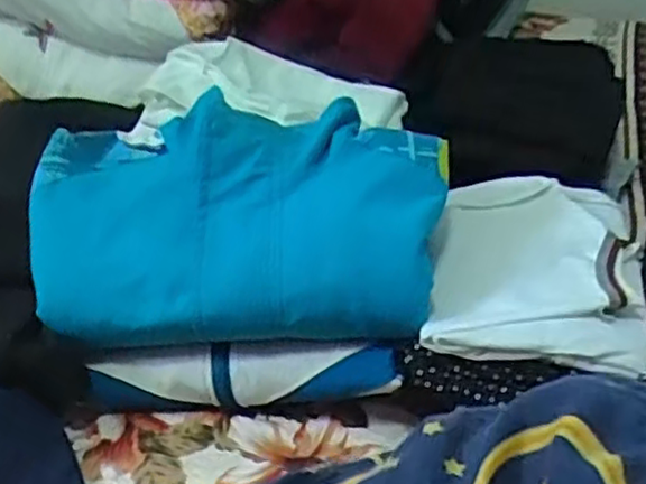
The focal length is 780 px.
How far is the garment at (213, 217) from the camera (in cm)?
60.2
